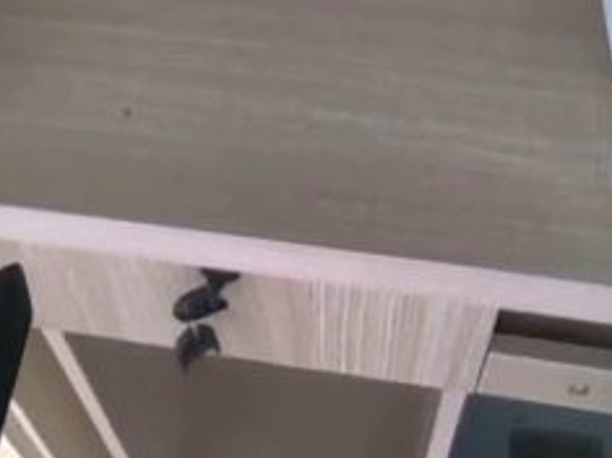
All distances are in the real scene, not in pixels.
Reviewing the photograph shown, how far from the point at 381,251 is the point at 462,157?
0.070m

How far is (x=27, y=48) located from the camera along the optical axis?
1.554 feet

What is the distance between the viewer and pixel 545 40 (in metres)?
0.472

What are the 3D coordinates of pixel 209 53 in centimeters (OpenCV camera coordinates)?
(-5.2, -9.3, 46.7)

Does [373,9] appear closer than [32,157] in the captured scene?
No

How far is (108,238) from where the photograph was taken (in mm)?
414

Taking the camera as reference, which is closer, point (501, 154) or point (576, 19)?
point (501, 154)

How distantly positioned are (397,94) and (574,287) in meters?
0.136

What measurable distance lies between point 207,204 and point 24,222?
0.092 meters

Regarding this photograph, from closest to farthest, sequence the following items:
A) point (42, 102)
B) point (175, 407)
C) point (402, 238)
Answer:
point (402, 238) → point (42, 102) → point (175, 407)

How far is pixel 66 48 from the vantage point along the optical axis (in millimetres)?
473

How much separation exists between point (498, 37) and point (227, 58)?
0.478ft

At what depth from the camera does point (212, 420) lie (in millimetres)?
959

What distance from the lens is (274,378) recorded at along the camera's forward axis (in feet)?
3.253

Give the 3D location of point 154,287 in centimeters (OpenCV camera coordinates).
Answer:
(-8.3, 3.3, 46.5)

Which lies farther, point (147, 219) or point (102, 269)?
point (102, 269)

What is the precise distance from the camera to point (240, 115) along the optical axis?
441 millimetres

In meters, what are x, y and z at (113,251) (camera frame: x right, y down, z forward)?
(-0.096, 0.011, 0.424)

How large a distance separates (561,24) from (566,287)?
0.168 metres

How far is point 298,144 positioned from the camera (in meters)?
0.429

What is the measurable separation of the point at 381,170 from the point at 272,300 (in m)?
0.094

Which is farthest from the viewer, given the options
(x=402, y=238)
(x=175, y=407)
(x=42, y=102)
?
(x=175, y=407)

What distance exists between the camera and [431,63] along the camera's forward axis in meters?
0.462
